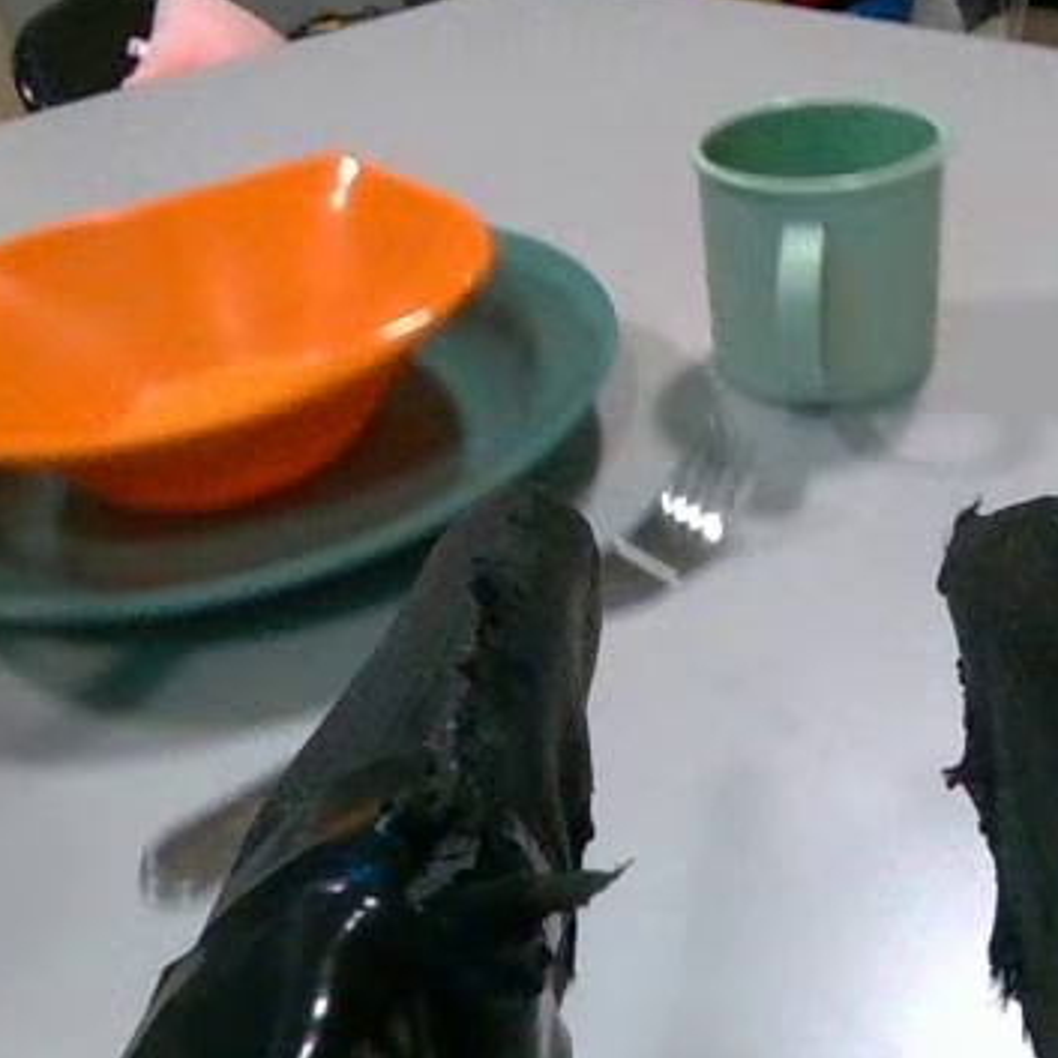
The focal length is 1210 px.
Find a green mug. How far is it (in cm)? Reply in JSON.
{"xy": [816, 190], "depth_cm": 35.2}
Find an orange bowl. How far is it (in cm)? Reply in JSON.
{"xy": [190, 349], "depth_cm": 42.1}
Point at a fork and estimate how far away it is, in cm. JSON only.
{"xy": [681, 529], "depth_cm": 34.2}
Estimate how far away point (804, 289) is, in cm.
36.0
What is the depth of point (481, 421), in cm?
37.6
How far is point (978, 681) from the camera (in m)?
0.09
